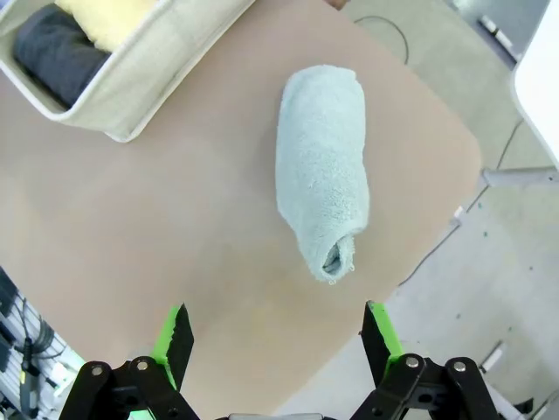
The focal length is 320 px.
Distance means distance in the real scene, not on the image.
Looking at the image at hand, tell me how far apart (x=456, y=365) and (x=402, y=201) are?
0.301 metres

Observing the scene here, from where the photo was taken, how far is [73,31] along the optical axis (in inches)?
10.52

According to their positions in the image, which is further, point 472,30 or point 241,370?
point 472,30

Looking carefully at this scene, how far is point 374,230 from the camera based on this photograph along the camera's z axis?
1.205 ft

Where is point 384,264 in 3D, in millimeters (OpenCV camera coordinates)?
(128, 57, 371)

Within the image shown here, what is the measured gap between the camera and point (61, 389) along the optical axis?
17.80 inches

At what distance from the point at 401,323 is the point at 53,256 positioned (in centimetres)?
136.9

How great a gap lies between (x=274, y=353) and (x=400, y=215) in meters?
0.231

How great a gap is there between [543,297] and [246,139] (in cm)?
194.4

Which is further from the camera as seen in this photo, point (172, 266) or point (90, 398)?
point (172, 266)

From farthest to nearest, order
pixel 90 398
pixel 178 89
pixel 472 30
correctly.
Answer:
pixel 472 30
pixel 178 89
pixel 90 398

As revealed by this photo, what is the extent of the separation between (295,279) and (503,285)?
151.5 centimetres

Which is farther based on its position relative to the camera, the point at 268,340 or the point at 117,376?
the point at 268,340

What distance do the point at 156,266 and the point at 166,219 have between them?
0.194ft

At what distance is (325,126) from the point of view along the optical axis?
0.848 feet

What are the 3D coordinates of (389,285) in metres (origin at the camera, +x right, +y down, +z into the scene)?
(0.137, 0.085, 0.374)

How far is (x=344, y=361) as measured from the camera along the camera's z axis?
55.07 inches

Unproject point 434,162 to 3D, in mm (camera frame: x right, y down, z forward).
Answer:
(194, -69, 363)

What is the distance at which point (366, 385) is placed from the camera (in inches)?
55.64

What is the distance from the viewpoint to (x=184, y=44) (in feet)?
0.945

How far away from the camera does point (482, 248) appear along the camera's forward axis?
130.8 cm

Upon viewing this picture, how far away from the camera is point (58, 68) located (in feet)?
0.848

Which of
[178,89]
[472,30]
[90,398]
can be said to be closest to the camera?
[90,398]
